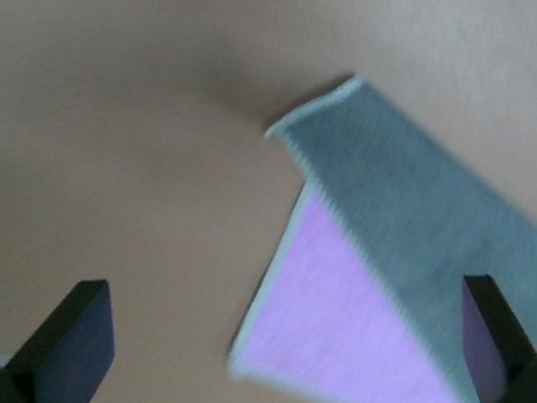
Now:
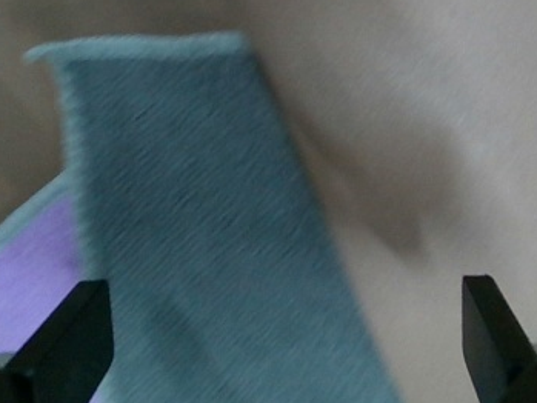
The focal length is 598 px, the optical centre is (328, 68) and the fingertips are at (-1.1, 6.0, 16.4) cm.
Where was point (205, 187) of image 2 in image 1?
[377, 157]
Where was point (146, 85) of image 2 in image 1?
[327, 122]
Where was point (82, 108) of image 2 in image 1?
[300, 147]
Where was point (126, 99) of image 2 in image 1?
[320, 132]
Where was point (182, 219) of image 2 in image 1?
[373, 178]
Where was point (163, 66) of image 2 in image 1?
[331, 109]
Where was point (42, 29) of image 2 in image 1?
[266, 119]
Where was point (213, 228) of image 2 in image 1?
[390, 176]
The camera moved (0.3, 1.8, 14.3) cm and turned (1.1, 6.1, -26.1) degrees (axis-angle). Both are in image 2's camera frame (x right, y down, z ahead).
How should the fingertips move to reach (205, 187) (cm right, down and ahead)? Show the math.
Same point in image 1: (377, 157)
Lens distortion: small
Without the rotation = (377, 157) rotated by (-1.1, -6.1, 26.1) degrees = (269, 167)
Disparity in x = 269 − 205 = 64 px
Pixels from centre = 269 − 328 = -59 px
Depth = (focal length × move right − pixels from centre × move ahead) ÷ disparity = (598 × 0.3 − (-59) × 14.3) ÷ 64 = (179.4 − (-843.7)) ÷ 64 = 1023.1 ÷ 64 = 16.0 cm
Right of the camera = (x − centre x) × depth ÷ focal length = (205 − 328) × 16.0 ÷ 598 = -3.3 cm
Down from the camera = (y − centre y) × depth ÷ focal length = (187 − 68) × 16.0 ÷ 598 = 3.2 cm
Offset = (right, down, depth) − fingertips = (-3.3, 3.2, 16.0) − (-1.1, 6.0, 16.4) = (-2.2, -2.8, -0.4) cm
Between the fingers? no
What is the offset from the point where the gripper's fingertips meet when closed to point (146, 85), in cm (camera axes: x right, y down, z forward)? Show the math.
Same point in image 1: (327, 122)
Lens distortion: small
Without the rotation = (327, 122) rotated by (-1.1, -6.1, 26.1) degrees = (239, 113)
Disparity in x = 239 − 146 = 93 px
Pixels from centre = 239 − 328 = -89 px
Depth = (focal length × move right − pixels from centre × move ahead) ÷ disparity = (598 × 0.3 − (-89) × 14.3) ÷ 93 = (179.4 − (-1272.7)) ÷ 93 = 1452.1 ÷ 93 = 15.6 cm
Right of the camera = (x − centre x) × depth ÷ focal length = (146 − 328) × 15.6 ÷ 598 = -4.7 cm
Down from the camera = (y − centre y) × depth ÷ focal length = (85 − 68) × 15.6 ÷ 598 = 0.4 cm
Offset = (right, down, depth) − fingertips = (-4.7, 0.4, 15.6) − (-1.1, 6.0, 16.4) = (-3.6, -5.6, -0.8) cm
Between the fingers? no
